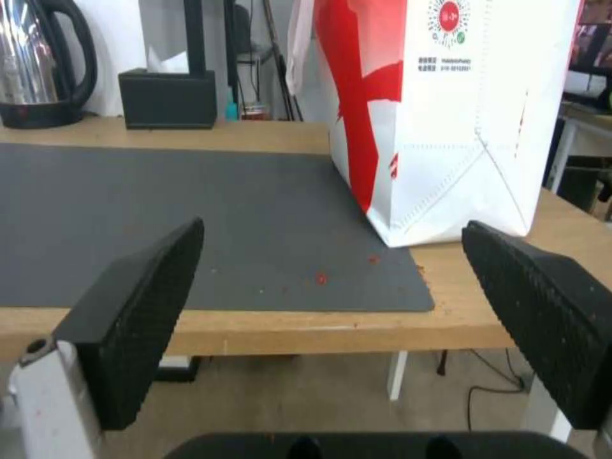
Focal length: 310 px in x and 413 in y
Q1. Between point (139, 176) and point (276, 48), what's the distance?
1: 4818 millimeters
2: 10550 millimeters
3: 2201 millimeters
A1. 3

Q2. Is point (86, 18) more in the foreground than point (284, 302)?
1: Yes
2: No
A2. 2

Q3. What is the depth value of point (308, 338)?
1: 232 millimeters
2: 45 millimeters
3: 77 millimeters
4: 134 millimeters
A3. 1

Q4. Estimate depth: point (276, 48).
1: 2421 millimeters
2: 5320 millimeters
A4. 1

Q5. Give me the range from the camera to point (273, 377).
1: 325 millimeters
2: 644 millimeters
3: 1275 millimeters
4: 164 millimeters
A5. 3

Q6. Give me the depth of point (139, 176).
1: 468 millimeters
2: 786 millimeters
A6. 1

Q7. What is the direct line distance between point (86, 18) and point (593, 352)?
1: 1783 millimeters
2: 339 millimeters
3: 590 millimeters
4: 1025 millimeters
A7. 4

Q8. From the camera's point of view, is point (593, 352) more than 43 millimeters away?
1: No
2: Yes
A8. 2

